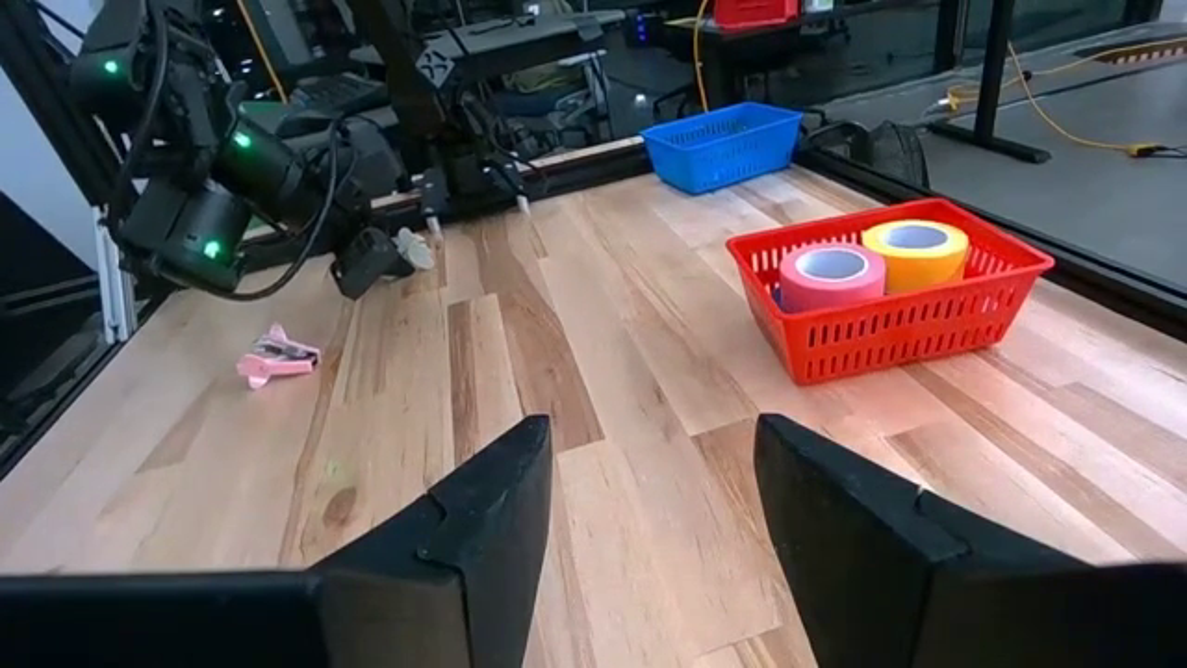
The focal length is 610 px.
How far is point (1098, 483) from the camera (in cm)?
26.4
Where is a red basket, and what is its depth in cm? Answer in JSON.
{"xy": [930, 323], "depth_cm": 33.7}
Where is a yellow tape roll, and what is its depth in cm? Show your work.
Location: (920, 247)
Endpoints: (885, 259), (967, 243)
Size in the image = sqrt((967 - 885)**2 + (259 - 243)**2) = 84 px
Actual size ~ 4.7 cm
Distance = focal length * actual size / size in the image = 610 * 4.7 / 84 = 34.1 cm
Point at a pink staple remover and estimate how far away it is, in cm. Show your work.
Location: (279, 359)
Endpoints: (252, 387), (295, 344)
Size in the image = sqrt((295 - 252)**2 + (387 - 344)**2) = 61 px
Actual size ~ 4.6 cm
Distance = focal length * actual size / size in the image = 610 * 4.6 / 61 = 46.0 cm
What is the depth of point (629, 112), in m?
3.411
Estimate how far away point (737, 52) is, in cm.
276.2
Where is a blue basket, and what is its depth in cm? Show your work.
Location: (711, 149)
Endpoints: (654, 166), (797, 127)
Size in the image = sqrt((797 - 654)**2 + (166 - 127)**2) = 148 px
Actual size ~ 16.3 cm
Distance = focal length * actual size / size in the image = 610 * 16.3 / 148 = 67.2 cm
